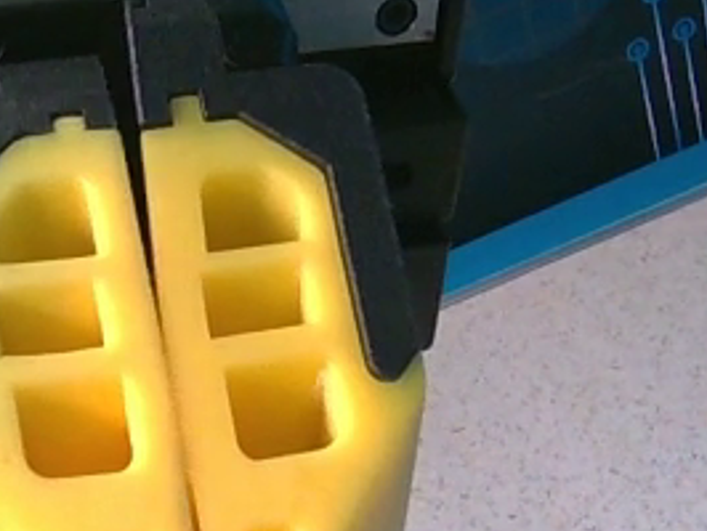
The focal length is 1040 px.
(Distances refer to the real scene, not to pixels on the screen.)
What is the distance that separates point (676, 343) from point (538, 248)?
6.98 inches

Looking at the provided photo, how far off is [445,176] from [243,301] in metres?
0.062

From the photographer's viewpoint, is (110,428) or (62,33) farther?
(62,33)

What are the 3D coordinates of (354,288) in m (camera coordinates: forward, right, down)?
(0.108, 0.000, 0.002)

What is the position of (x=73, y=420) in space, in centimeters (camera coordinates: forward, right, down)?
(10.0, -2.8, 1.5)

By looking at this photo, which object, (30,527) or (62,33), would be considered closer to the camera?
(30,527)

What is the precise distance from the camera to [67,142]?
0.371 feet

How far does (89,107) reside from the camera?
0.117m

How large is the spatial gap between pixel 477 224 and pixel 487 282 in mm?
71

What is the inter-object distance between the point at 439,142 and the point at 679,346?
22.15 inches

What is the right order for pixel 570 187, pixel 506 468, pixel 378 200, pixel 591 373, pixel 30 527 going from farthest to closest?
pixel 570 187, pixel 591 373, pixel 506 468, pixel 378 200, pixel 30 527

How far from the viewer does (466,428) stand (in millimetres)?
680

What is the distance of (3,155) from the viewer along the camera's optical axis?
11.1 centimetres

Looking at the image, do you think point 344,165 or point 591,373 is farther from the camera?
point 591,373

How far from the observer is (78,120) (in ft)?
0.380

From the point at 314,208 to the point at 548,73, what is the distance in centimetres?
73.8

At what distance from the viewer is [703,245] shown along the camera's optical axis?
2.492 ft

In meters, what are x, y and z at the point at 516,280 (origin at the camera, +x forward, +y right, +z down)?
(0.793, 0.119, 0.012)

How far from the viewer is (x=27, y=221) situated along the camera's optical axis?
0.363 feet

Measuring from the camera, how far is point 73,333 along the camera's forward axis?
106 mm

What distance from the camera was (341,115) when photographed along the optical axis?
0.121m

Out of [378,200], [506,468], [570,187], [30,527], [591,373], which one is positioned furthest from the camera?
[570,187]
